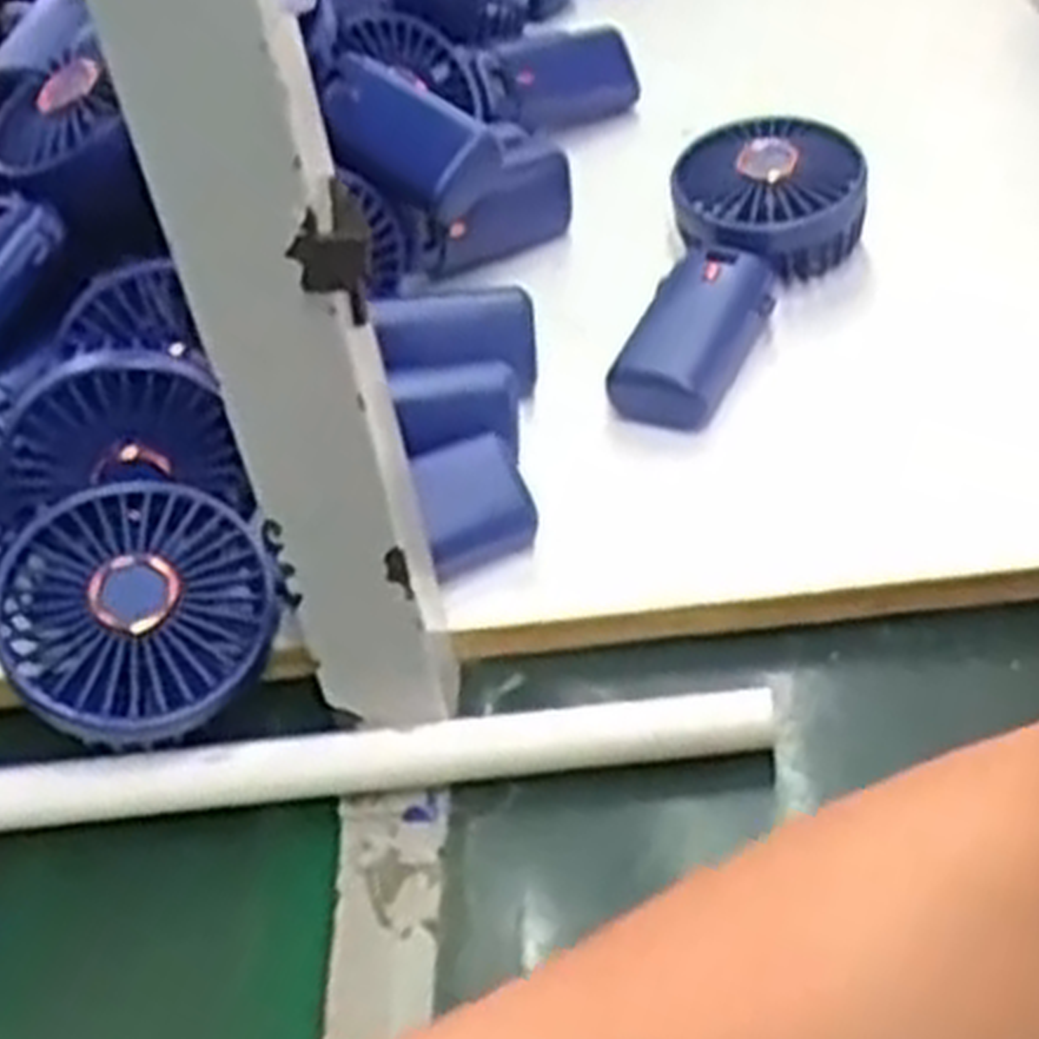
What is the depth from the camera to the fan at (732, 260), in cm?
66.0
